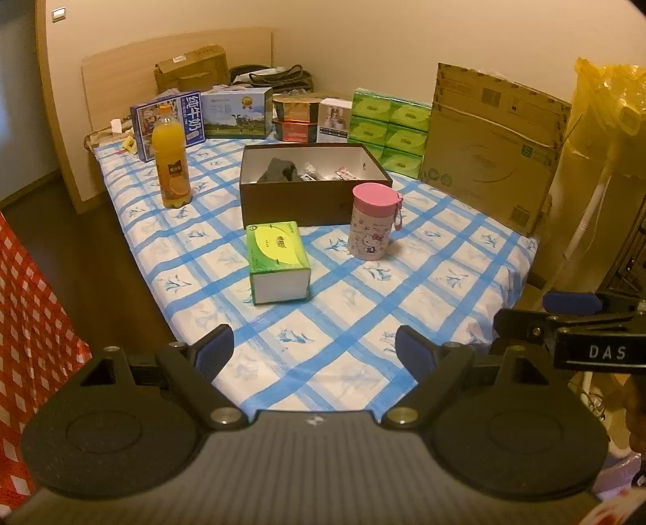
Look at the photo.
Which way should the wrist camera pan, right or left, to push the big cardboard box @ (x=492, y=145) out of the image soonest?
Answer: left
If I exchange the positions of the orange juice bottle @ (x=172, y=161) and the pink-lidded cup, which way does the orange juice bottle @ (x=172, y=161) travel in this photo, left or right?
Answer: right
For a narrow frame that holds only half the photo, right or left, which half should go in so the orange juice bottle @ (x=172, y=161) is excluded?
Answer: right
